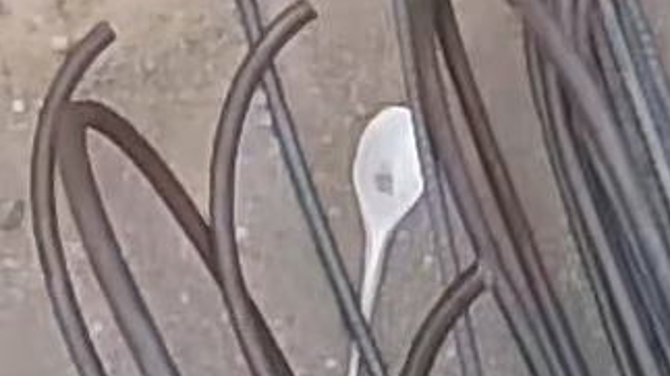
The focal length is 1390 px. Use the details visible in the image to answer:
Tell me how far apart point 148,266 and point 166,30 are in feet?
0.385

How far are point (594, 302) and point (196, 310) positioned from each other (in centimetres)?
18.4

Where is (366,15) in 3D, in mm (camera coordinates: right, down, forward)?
(15, -84, 678)

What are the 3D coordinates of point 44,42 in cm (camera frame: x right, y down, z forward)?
(-14.0, -7.0, 67.4)

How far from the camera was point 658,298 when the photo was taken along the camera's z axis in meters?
0.611

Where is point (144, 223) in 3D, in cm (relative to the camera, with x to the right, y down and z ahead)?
(-8.9, 1.6, 64.9)

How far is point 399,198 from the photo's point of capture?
67.0 centimetres

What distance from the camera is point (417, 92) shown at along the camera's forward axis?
1.989 feet

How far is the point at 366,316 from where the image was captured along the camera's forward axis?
25.71 inches

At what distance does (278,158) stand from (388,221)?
0.199ft

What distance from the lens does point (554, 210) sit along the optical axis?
24.53 inches

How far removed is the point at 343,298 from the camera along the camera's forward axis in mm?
654

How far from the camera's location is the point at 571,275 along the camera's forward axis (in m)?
0.622

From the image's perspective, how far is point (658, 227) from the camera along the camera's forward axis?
0.609m

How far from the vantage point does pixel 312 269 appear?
0.657 metres

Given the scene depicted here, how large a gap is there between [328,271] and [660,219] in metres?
0.156

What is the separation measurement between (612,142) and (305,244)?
0.498 feet
